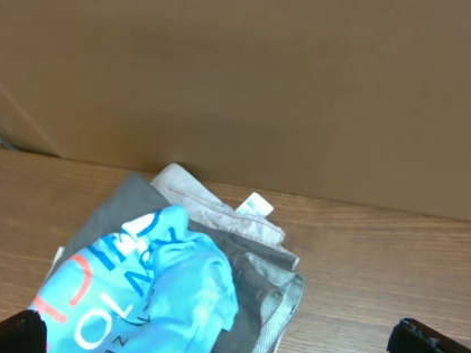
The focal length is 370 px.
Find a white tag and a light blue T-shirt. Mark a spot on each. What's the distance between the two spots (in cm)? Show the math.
White tag: pixel (255, 206), depth ≈ 52.1 cm
Light blue T-shirt: pixel (135, 303), depth ≈ 36.1 cm
Gap in the image plane ≈ 16.4 cm
Depth gap = 52.1 - 36.1 = 16.0 cm
Straight-line distance = sqrt(gap in the image plane^2 + depth gap^2) = sqrt(16.4^2 + 16.0^2) = 22.9 cm
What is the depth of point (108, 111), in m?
0.420
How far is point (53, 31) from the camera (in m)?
0.320
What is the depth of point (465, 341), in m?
0.436
